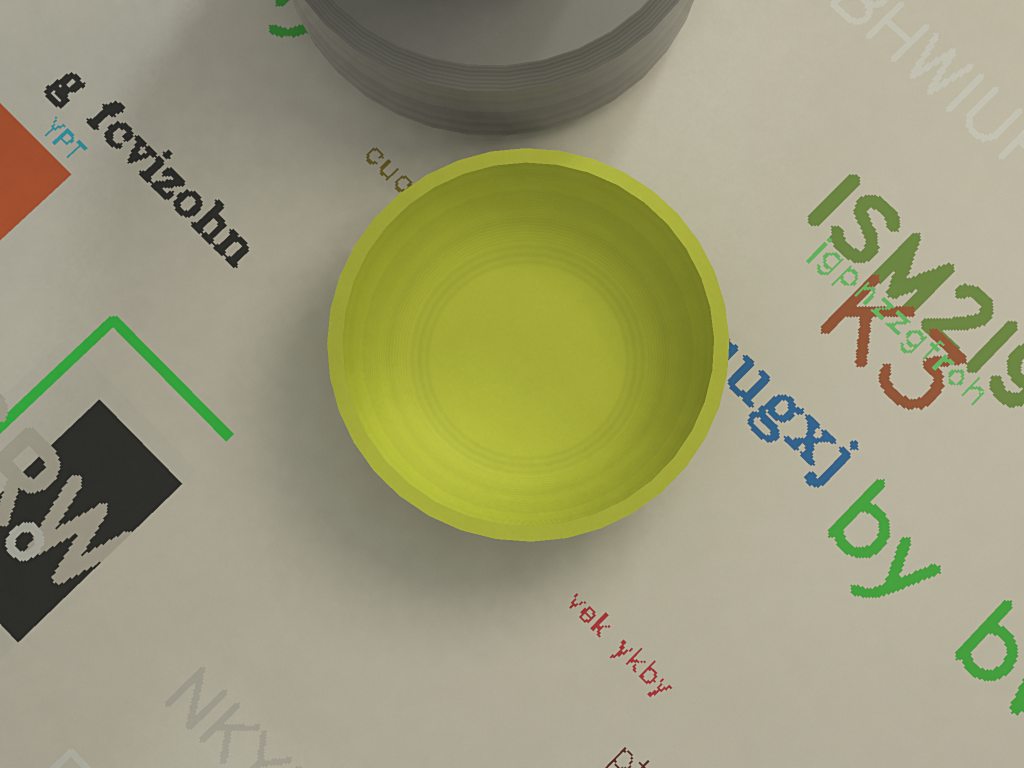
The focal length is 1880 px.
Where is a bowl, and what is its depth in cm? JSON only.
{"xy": [528, 344], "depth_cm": 38.9}
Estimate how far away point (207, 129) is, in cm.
40.2
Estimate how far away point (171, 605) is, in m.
0.382
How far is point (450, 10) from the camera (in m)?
0.369
